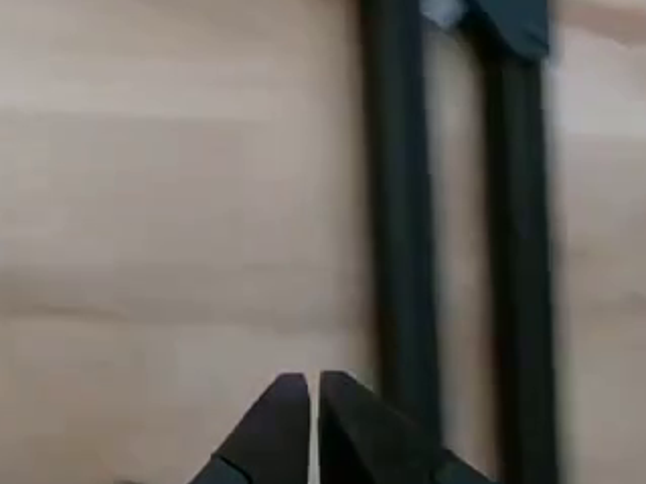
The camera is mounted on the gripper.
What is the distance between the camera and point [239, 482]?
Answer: ~65 millimeters.
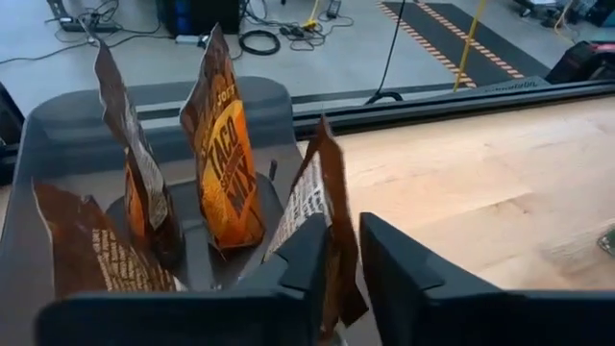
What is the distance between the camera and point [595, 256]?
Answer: ~256 millimeters.
